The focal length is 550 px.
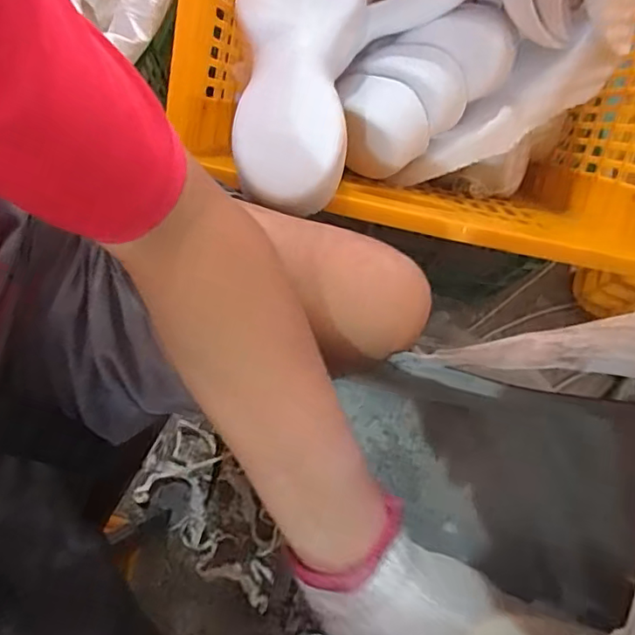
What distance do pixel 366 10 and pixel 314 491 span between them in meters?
0.463

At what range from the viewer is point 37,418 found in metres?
0.411

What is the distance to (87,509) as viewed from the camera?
0.474 meters

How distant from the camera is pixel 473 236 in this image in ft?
1.656

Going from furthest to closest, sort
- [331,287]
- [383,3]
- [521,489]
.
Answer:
[521,489], [383,3], [331,287]

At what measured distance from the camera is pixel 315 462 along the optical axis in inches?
12.80

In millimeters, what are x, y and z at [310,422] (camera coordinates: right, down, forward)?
(-5, 57, 324)

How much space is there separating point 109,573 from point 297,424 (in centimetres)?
29.2

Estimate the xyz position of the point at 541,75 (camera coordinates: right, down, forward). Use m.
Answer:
(0.256, -0.278, 0.605)

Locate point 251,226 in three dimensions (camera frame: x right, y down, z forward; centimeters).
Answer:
(-4.1, -5.6, 33.2)

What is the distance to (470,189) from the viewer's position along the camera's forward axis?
2.329ft

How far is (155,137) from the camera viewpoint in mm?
278

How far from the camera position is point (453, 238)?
0.510 meters

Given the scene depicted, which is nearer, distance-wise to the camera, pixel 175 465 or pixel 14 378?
pixel 14 378

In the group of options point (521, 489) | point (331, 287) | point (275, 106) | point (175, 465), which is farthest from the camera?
point (175, 465)

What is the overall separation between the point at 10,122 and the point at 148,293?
13.3 centimetres

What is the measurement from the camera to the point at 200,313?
1.070 feet

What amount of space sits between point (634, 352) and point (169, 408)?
35.5cm

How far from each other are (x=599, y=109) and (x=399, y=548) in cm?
59.6

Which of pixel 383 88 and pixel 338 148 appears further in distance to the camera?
pixel 383 88

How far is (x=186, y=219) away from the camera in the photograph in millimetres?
316

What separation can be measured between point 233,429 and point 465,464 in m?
0.358

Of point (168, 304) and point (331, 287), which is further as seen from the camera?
point (331, 287)
